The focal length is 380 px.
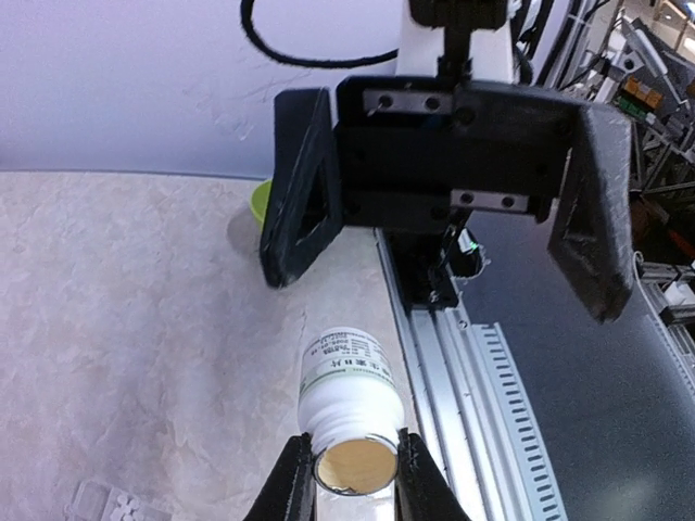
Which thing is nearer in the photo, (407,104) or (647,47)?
(407,104)

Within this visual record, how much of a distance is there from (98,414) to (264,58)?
496 mm

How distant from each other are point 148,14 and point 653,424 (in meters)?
0.881

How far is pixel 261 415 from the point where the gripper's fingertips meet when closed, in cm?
23.4

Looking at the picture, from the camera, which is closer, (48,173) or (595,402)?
(595,402)

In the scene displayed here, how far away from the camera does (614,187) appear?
0.092 meters

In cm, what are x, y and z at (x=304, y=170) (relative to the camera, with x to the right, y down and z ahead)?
(-1.5, -3.0, 12.6)

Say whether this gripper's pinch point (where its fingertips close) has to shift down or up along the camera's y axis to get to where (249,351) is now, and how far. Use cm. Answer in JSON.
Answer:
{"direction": "down", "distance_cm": 3.3}

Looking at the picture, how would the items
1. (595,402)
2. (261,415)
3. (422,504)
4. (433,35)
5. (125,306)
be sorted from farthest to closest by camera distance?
1. (595,402)
2. (125,306)
3. (261,415)
4. (433,35)
5. (422,504)

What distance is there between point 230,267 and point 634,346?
566 millimetres

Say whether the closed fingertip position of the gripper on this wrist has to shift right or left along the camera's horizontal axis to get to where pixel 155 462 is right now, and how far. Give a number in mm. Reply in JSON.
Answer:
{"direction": "left", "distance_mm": 153}

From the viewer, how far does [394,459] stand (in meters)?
0.078

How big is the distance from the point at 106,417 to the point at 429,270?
0.378 meters

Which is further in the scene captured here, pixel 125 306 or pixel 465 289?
pixel 465 289

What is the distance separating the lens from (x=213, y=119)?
0.554 metres

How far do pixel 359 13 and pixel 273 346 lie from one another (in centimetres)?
45.5

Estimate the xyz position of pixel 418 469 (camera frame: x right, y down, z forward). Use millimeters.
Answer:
(15, 44, 73)

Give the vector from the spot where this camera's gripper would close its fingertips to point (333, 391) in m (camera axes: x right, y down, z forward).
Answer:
(-0.005, -0.020, -0.006)

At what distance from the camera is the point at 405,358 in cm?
37.6

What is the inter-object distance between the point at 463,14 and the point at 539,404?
0.380 metres

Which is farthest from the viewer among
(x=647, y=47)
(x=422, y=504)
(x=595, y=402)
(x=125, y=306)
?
(x=647, y=47)

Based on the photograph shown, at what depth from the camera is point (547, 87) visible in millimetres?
542

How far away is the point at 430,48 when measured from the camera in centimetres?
14.3

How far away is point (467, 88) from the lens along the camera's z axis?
0.440 ft

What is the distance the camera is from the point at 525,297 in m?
0.473

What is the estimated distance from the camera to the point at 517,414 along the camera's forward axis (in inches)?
13.51

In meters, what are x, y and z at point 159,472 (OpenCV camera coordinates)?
(-0.148, 0.165, 0.243)
